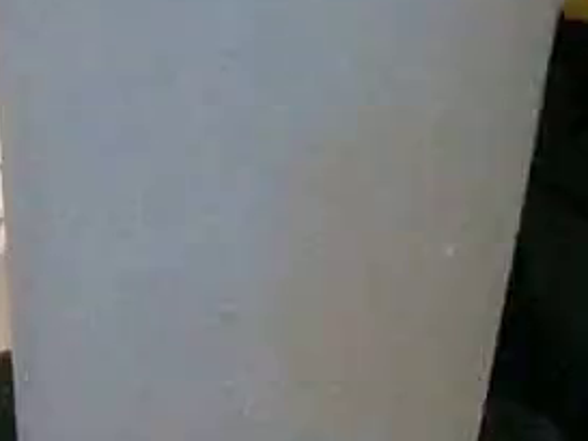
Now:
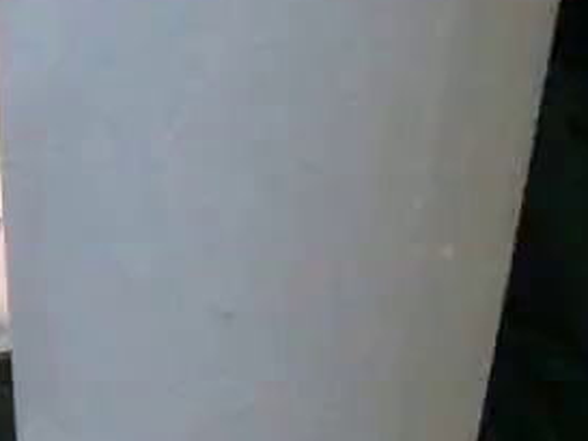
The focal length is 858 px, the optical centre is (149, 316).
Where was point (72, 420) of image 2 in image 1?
moved
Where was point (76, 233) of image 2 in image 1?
moved
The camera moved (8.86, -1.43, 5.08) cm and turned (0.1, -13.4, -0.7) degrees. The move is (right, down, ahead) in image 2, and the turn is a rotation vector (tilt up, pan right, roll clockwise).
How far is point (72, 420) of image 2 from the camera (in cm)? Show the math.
Match in image 1: it moved, so can't triangulate
Depth by eye ≈ 6.9 cm
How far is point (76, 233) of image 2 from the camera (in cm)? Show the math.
Match in image 1: it moved, so can't triangulate
Depth by eye ≈ 6.3 cm
